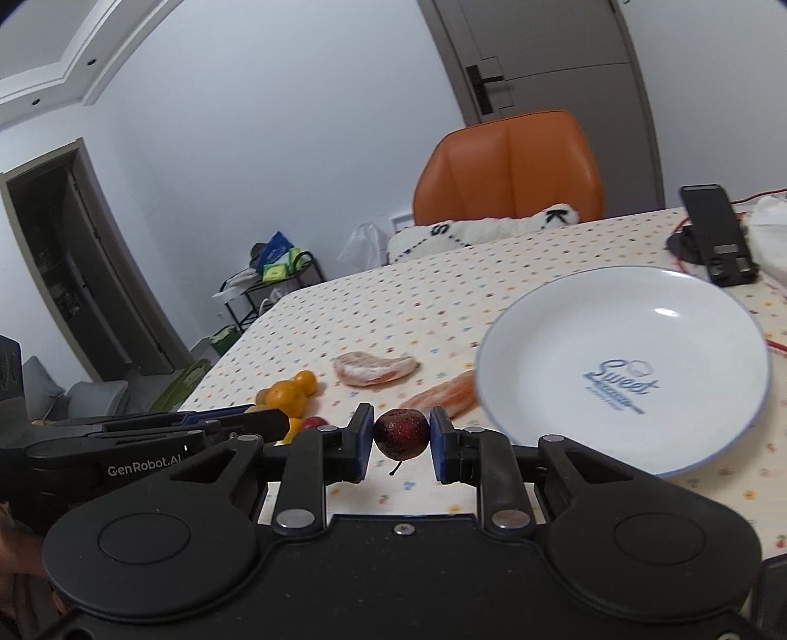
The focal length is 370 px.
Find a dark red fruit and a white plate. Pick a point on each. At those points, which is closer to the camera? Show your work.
Dark red fruit: at (400, 430), depth ≈ 12.2 cm
White plate: at (646, 365), depth ≈ 22.4 cm
Depths: 12.2 < 22.4
Answer: dark red fruit
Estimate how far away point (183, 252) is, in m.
2.249
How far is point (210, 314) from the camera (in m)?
2.522
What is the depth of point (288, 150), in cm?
172.1
